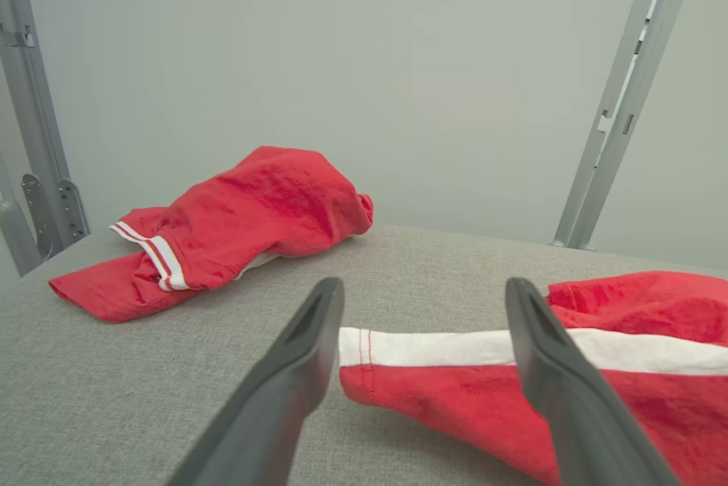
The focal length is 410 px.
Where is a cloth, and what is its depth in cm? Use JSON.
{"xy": [280, 207], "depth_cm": 36.0}
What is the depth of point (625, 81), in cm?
68.2
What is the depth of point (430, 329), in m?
0.307
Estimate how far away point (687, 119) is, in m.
0.705
